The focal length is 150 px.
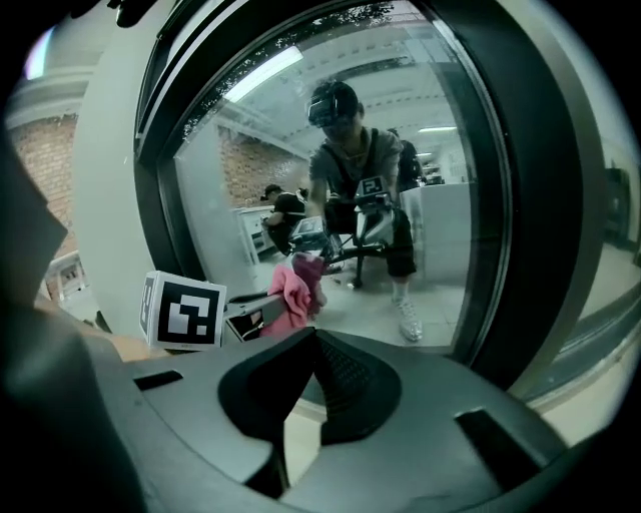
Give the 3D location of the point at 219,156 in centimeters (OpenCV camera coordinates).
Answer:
(-53.8, -54.6, 66.4)

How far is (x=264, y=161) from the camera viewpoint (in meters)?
2.77

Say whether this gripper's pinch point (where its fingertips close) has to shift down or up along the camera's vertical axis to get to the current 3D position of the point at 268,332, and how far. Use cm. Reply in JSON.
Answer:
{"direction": "down", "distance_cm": 6.2}

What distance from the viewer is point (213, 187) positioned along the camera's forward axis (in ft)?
2.11

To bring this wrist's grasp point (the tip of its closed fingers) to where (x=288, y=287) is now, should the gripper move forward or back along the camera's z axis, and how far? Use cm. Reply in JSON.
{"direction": "forward", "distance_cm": 11.1}

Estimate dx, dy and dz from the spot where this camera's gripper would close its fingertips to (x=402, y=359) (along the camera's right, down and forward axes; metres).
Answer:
(0.047, -0.004, -0.049)

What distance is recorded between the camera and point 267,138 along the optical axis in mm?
2821

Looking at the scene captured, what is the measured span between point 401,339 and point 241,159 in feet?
10.46

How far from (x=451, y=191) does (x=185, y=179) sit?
1.28 meters

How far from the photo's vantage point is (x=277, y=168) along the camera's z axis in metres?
3.14

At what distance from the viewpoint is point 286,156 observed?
11.398 ft

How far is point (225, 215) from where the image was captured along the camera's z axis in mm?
713

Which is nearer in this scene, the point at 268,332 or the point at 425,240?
the point at 268,332

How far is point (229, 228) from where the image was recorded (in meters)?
0.73

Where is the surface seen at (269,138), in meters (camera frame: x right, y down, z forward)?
(-1.080, -2.673, 2.878)

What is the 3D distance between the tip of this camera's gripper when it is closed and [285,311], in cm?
13.1

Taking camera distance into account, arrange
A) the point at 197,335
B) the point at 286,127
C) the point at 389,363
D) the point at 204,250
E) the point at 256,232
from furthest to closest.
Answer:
the point at 286,127, the point at 256,232, the point at 204,250, the point at 197,335, the point at 389,363

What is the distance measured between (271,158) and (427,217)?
3.40m

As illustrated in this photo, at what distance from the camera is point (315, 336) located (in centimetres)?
9.8

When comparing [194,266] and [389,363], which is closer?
[389,363]

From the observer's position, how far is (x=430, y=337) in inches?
17.95

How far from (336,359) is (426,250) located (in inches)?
36.00

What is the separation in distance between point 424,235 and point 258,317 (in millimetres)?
887

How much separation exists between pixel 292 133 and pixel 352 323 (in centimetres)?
431.7

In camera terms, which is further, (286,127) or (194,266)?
(286,127)

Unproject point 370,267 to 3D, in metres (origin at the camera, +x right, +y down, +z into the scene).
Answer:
(0.419, 0.093, 1.154)

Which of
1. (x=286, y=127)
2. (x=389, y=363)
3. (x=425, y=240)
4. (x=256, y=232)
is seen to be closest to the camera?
(x=389, y=363)
